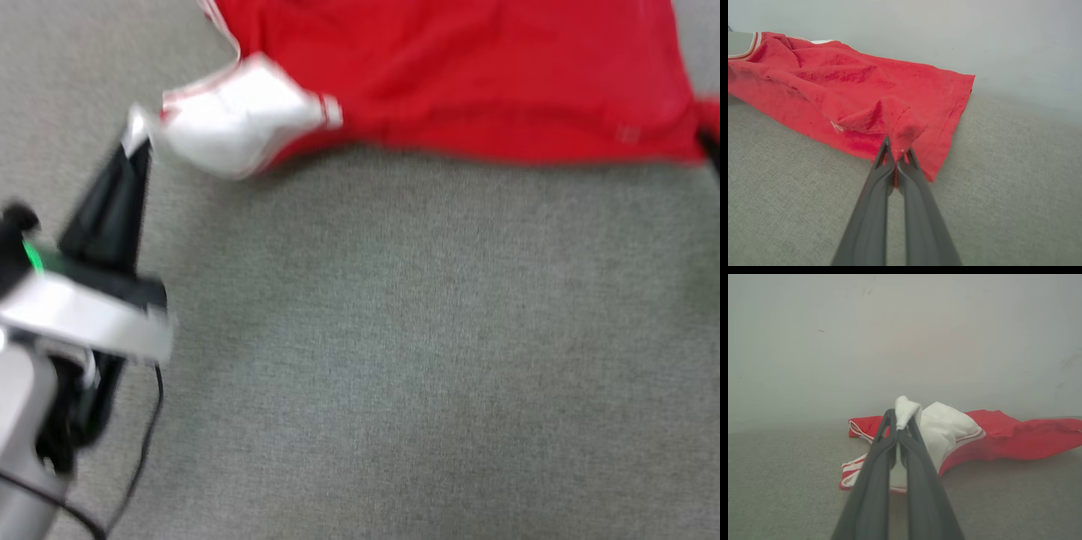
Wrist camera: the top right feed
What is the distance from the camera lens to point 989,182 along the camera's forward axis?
192mm

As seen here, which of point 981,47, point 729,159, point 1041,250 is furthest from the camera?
point 981,47

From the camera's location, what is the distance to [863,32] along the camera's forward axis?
1.512 ft

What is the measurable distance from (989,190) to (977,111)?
0.116 m

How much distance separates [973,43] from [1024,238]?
1.143 feet

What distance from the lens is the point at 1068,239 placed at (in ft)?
0.533

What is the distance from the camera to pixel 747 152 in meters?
0.204

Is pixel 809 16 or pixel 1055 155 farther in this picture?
pixel 809 16

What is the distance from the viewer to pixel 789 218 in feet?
0.536

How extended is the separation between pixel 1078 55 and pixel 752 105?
1.727 ft

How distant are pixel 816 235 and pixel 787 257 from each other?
0.092 feet

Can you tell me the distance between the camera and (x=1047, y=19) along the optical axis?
0.294m

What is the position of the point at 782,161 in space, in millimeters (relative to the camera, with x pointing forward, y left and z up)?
(198, 140, -32)

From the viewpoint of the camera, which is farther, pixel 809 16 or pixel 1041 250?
pixel 809 16

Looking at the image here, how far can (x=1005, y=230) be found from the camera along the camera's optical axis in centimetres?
16.5

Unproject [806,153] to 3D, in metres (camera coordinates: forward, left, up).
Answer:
(0.205, 0.116, -0.024)

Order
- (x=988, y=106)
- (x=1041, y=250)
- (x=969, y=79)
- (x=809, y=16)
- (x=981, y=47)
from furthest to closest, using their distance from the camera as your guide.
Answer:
(x=809, y=16) → (x=981, y=47) → (x=969, y=79) → (x=988, y=106) → (x=1041, y=250)

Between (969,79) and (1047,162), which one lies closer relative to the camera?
(1047,162)

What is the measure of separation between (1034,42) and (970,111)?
0.202m

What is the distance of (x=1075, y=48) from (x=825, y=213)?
44.6cm

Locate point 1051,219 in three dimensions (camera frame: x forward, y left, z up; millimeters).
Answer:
(173, -137, -81)

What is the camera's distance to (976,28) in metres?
0.349

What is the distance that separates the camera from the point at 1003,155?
8.43 inches
